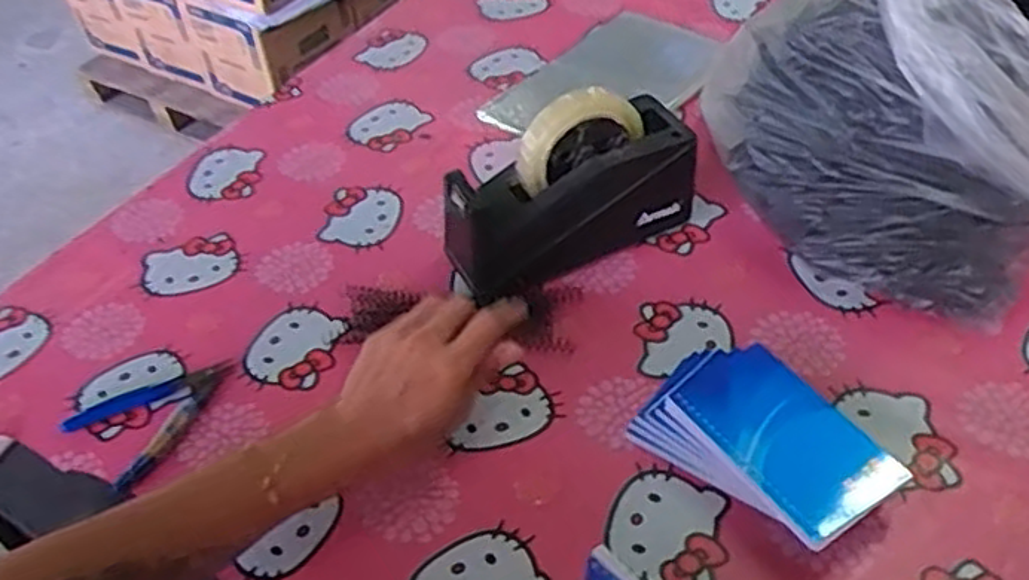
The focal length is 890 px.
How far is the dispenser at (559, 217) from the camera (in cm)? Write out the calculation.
Opposite edges: (444, 249), (696, 146)
True size across the line of sight ≈ 21.9 cm
Size in pixels = √((696 − 444)² + (249 − 146)²) = 272 px
Distance = focal length × true size ÷ size in pixels = 890 × 21.9 ÷ 272 = 71.7 cm
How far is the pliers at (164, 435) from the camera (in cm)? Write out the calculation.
Opposite edges: (62, 429), (231, 364)
True size across the line of sight ≈ 13.3 cm
Size in pixels = √((231 − 62)² + (429 − 364)²) = 181 px
Distance = focal length × true size ÷ size in pixels = 890 × 13.3 ÷ 181 = 65.4 cm
